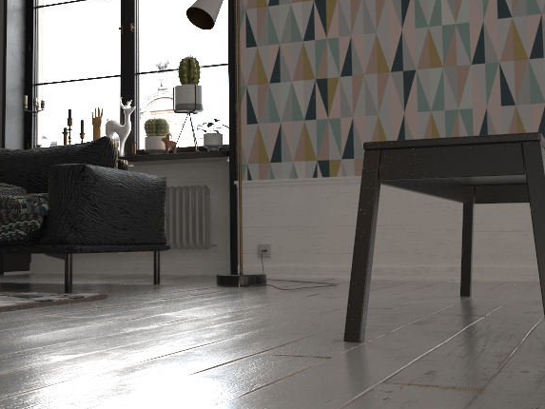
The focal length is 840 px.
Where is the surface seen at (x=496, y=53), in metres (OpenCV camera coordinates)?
(1.23, -0.83, 4.71)

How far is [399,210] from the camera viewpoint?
4.87 m

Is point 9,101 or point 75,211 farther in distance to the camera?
point 9,101

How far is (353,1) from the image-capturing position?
5.01 m

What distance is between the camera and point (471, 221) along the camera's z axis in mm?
3392

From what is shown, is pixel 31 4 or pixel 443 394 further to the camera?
pixel 31 4

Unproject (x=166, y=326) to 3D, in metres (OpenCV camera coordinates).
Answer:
(-0.29, 0.33, 2.28)

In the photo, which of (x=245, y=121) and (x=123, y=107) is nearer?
(x=245, y=121)

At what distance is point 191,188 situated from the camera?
5.56m

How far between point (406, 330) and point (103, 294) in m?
1.56

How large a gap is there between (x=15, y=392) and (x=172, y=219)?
4.34 metres

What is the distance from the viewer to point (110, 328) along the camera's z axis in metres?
2.22

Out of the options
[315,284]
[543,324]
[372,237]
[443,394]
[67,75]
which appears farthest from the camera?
[67,75]

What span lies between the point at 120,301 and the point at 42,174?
146 centimetres

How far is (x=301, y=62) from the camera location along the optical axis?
512 cm

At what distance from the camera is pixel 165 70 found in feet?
18.7

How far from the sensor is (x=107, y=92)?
41742 mm

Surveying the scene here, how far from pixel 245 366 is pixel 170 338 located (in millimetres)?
470

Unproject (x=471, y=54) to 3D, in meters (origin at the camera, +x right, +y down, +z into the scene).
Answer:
(1.10, -0.84, 4.76)

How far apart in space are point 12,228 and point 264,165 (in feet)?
6.15

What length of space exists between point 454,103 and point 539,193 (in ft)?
9.93

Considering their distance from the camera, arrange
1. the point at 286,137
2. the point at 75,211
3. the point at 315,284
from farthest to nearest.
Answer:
1. the point at 286,137
2. the point at 315,284
3. the point at 75,211

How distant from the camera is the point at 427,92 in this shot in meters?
4.84
